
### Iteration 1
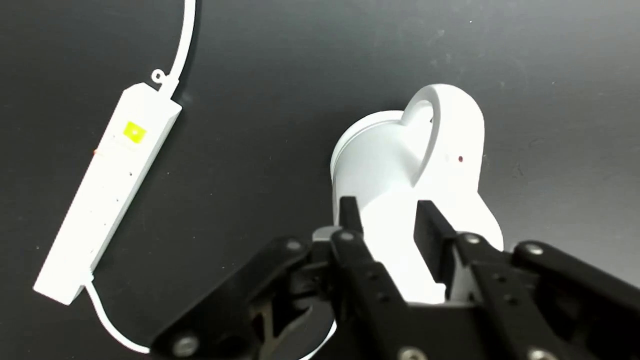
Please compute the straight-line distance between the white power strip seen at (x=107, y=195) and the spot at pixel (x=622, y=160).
about 59.8 cm

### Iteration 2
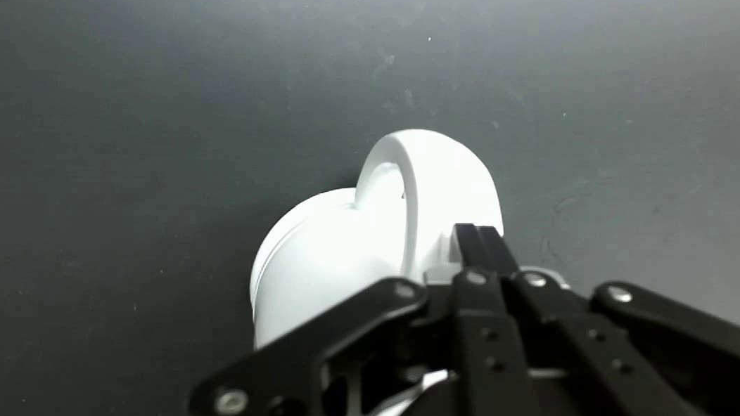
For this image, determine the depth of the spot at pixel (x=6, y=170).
about 29.7 cm
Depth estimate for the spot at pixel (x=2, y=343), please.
about 32.2 cm
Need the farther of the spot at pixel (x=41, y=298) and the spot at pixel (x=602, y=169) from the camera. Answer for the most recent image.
the spot at pixel (x=602, y=169)
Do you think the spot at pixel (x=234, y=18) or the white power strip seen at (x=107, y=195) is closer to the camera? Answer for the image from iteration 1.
the spot at pixel (x=234, y=18)
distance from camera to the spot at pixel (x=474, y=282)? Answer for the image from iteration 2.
about 12.6 cm
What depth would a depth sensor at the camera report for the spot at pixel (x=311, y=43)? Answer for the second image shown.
about 31.2 cm
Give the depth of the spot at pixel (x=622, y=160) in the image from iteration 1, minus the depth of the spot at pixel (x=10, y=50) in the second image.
13.9 cm
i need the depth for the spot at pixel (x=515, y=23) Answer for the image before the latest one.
about 36.1 cm
